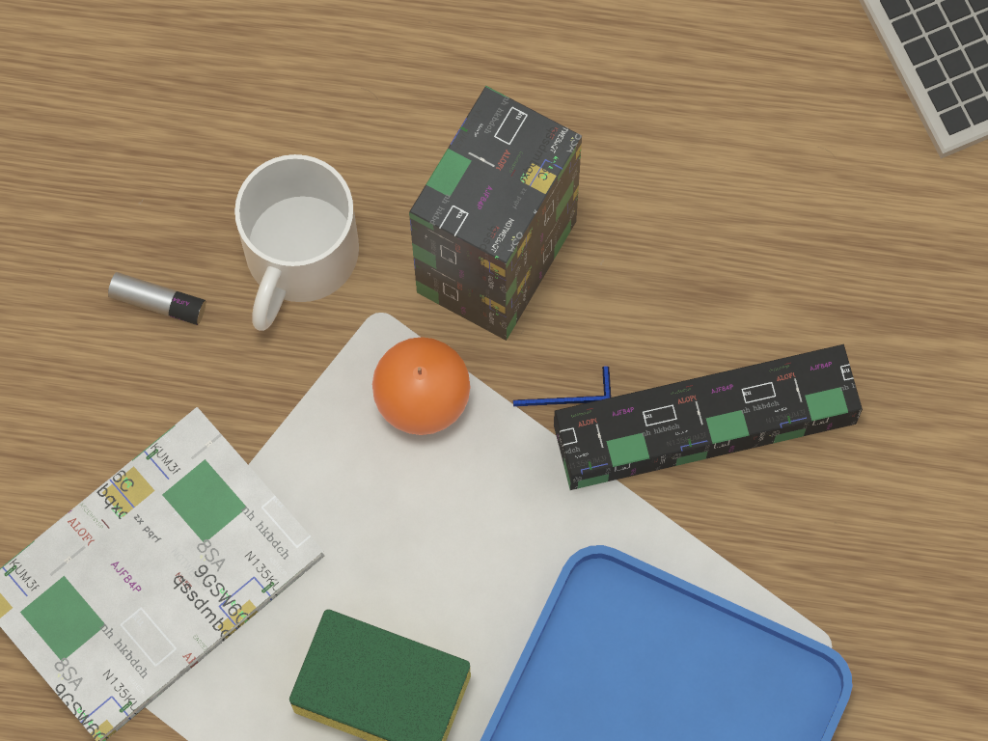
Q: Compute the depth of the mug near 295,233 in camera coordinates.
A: around 6.6 ft
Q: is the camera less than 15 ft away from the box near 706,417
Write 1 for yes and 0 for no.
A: 1
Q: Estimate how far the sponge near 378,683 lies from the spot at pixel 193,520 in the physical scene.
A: around 0.6 ft
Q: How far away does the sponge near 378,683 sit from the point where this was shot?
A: around 6.2 ft
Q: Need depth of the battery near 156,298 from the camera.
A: around 6.5 ft
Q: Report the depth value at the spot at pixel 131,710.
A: around 6.2 ft
